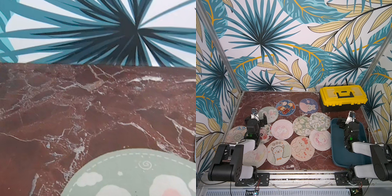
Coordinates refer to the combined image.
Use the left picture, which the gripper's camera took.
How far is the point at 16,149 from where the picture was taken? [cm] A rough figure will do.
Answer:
Approximately 30 centimetres
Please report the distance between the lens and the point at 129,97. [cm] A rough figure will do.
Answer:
Approximately 38 centimetres
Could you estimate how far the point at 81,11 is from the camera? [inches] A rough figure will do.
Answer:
Approximately 17 inches
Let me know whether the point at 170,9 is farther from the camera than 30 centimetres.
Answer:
Yes
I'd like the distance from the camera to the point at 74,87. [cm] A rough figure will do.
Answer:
Approximately 40 centimetres
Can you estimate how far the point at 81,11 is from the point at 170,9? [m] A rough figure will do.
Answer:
Approximately 0.15 metres
